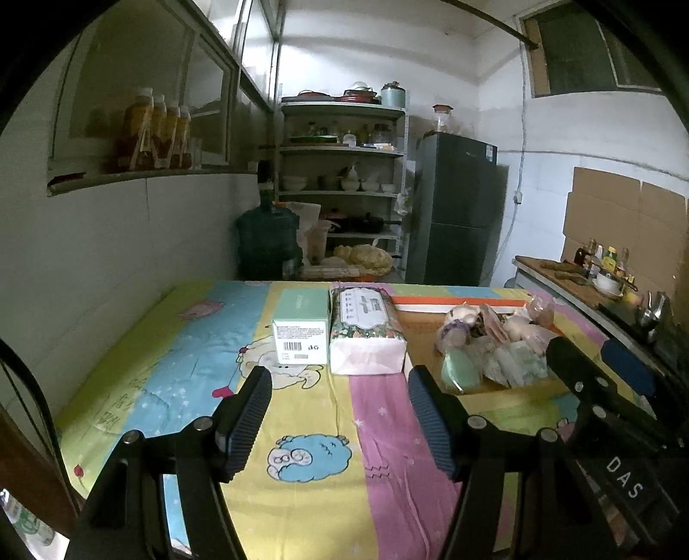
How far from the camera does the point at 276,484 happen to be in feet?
0.57

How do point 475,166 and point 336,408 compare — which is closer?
point 336,408

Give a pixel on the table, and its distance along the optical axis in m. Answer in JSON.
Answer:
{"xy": [302, 496], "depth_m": 0.167}

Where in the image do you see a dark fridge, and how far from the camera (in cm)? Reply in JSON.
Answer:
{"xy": [457, 211], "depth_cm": 185.1}

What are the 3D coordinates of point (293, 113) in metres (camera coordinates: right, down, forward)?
(-0.408, -1.554, 1.764)

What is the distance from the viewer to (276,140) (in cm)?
187.3

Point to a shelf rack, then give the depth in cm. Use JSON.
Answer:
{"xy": [340, 172], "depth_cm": 204.7}

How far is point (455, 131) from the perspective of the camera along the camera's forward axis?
2006 millimetres

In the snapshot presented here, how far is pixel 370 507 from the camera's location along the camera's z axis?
6.24 inches

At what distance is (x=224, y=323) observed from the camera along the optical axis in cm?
40.0

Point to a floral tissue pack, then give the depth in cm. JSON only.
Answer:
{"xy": [366, 332], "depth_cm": 28.6}

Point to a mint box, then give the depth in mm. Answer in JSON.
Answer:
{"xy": [299, 325], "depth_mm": 293}

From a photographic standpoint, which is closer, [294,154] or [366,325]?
[366,325]

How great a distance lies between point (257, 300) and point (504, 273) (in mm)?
2196

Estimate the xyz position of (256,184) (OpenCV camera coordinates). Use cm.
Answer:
(-47.8, -64.6, 132.0)

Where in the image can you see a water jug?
(267,241)

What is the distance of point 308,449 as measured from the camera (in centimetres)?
21.1

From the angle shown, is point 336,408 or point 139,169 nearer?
point 336,408

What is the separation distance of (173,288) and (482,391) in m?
0.64

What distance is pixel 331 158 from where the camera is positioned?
6.528 feet

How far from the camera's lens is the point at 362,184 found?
1920mm

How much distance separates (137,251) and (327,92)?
226.8 centimetres

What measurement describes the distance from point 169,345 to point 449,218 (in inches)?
79.49
